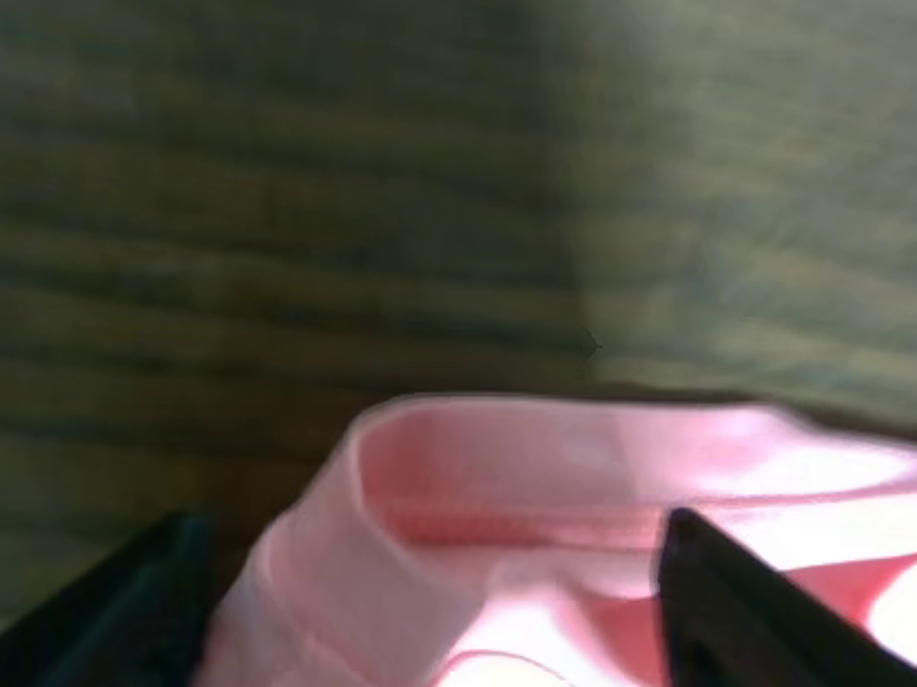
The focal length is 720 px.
How much space is there between your fingertips and the pink cloth at pixel (490, 504)?
13 mm

